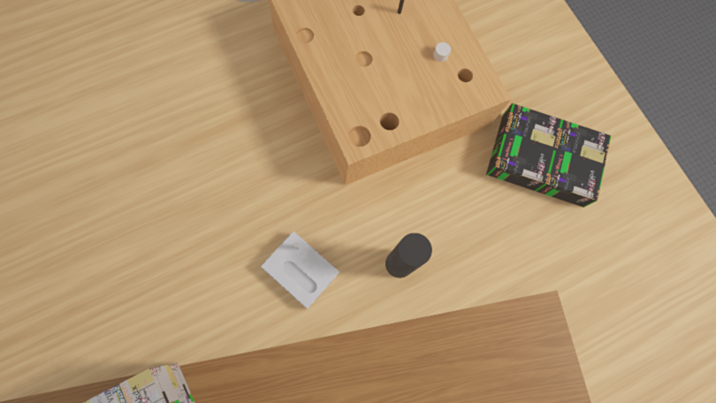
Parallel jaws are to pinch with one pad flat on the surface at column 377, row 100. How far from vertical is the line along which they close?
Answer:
Approx. 0°
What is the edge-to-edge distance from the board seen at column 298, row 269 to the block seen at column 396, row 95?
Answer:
Approx. 7.4 centimetres
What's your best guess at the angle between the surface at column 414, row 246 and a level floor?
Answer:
Approx. 0°
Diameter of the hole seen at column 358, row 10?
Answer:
Approx. 1.3 centimetres
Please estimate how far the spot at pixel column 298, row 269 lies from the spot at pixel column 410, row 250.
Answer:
Approx. 12.3 centimetres
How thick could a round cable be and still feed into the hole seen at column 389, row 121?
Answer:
Approx. 1.9 centimetres
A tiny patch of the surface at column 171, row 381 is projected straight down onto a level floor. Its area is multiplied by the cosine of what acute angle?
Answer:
Approx. 90°
